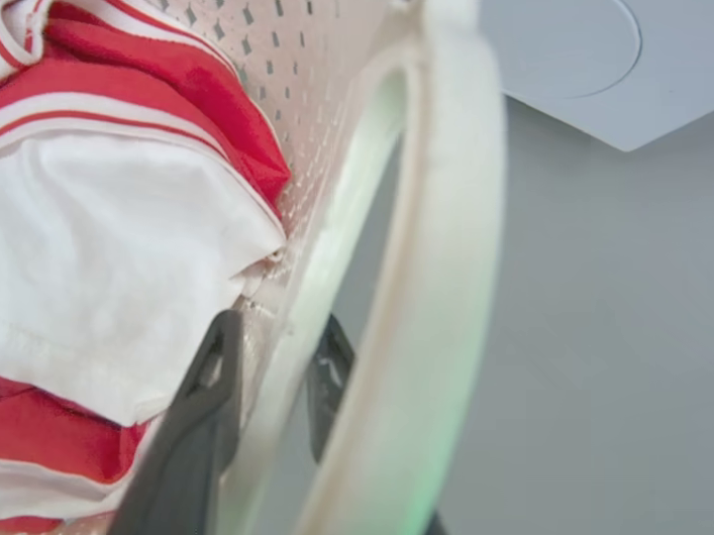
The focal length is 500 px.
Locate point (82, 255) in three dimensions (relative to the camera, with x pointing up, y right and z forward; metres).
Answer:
(0.005, -0.103, 0.174)

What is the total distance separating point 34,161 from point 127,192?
3.7cm

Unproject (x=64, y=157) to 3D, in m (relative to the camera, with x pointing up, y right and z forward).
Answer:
(0.042, -0.109, 0.172)

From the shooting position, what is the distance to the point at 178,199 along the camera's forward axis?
0.595 feet

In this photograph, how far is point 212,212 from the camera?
0.600ft

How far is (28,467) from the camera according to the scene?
0.167 meters

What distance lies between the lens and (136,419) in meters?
0.179

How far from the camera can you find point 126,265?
179mm

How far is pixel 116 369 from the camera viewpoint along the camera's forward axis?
0.178 meters

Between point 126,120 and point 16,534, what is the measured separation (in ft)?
0.541

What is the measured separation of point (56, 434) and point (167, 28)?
174 mm

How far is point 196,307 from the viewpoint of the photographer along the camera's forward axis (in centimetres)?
18.3

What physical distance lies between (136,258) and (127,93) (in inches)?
2.53

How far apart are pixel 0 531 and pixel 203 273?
0.127 meters

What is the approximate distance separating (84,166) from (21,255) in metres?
0.041

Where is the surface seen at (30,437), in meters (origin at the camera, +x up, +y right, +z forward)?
(-0.065, -0.124, 0.168)

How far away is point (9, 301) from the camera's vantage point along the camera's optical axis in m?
0.166

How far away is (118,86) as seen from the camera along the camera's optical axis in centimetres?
18.3
